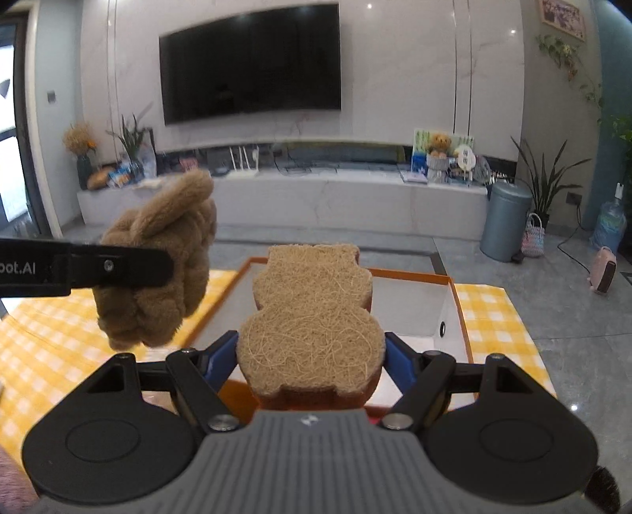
How much extra depth does the point at (234,214) have over the point at (219,261)?
a) 0.32m
b) 0.53m
c) 0.88m
d) 0.19m
-> a) 0.32m
The point at (82,359) — depth?
a) 0.71m
b) 0.19m
c) 0.37m
d) 1.36m
-> c) 0.37m
How far do you reckon the point at (116,336) is from the point at (234,214)?
a) 3.80m
b) 17.96m
c) 1.75m
d) 8.26m
-> c) 1.75m
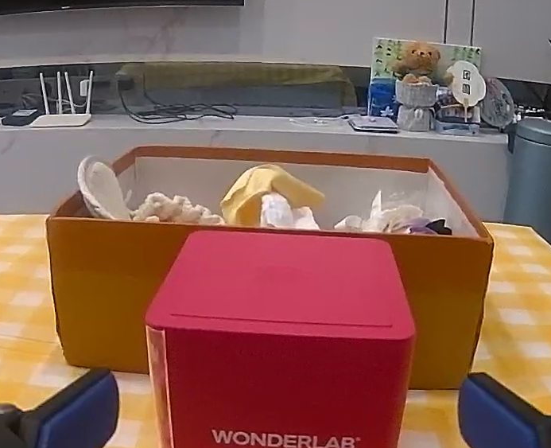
The point at (506,145) — depth?
a) 0.99m
b) 3.24m
c) 1.79m
-> c) 1.79m
How far do you reckon the point at (251,274) is from the point at (142,36)?
a) 2.84m
b) 1.86m
-> b) 1.86m
